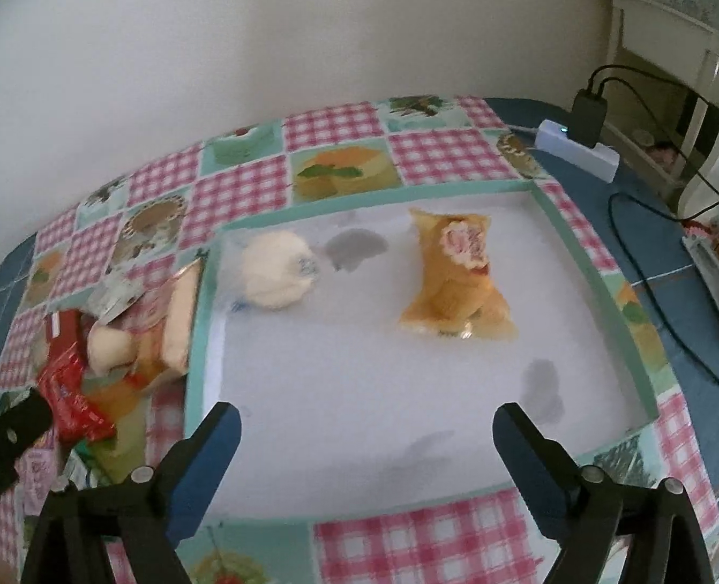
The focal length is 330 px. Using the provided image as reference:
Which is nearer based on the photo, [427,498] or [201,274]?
[427,498]

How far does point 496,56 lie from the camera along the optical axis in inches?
15.64

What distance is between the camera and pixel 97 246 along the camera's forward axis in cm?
34.7

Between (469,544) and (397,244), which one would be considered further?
(397,244)

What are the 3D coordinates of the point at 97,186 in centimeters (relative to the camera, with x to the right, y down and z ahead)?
(-48.3, -20.5, 44.3)

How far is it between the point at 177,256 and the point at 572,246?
0.37 meters

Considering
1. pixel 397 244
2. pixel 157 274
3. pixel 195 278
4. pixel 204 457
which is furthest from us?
pixel 157 274

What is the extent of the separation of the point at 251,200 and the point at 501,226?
10.10 inches

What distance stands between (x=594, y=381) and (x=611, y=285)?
10.0 cm

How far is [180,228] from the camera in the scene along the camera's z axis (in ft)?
1.08

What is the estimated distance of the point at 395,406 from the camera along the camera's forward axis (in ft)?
0.64

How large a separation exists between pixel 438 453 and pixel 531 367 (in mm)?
86

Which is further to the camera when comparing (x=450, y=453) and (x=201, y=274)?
(x=201, y=274)

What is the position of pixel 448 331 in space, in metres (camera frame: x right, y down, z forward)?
(0.055, 0.024, 0.196)

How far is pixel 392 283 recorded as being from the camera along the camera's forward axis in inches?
9.79

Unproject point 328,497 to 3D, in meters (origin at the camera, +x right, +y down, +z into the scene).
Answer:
(-0.019, 0.120, 0.165)

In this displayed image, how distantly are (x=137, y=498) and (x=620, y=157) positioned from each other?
0.59 meters

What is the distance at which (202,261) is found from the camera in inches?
9.59

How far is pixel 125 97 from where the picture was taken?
349mm

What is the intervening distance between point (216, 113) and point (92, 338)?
1.225ft

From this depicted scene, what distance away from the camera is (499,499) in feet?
0.50

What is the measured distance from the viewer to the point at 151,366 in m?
0.19

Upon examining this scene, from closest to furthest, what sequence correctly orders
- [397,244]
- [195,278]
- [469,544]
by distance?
[469,544], [195,278], [397,244]
